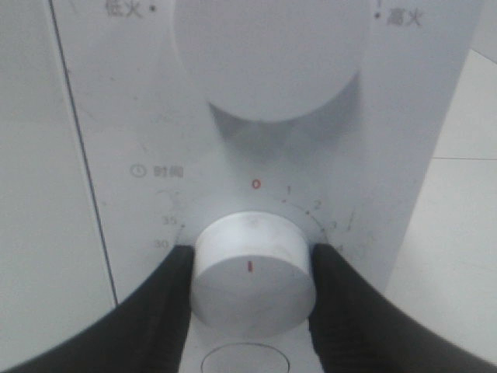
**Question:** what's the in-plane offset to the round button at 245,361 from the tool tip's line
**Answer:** 0.0 inches left, 2.1 inches down

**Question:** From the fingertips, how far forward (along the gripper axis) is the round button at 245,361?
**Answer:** 0.7 inches

